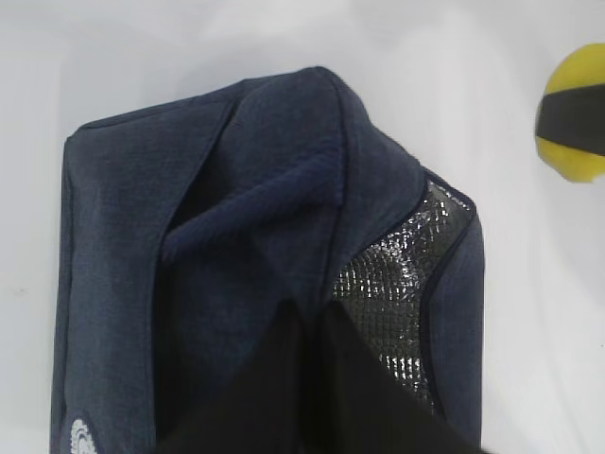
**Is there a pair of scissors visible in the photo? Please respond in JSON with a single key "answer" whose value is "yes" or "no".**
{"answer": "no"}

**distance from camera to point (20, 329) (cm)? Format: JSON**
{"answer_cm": 27.9}

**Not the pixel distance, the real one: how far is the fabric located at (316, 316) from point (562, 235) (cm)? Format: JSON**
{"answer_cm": 39.1}

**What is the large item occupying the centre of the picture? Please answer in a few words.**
A dark blue fabric item with a silvery lining

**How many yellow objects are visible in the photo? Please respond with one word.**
One

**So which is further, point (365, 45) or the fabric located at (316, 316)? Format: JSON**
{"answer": "point (365, 45)"}

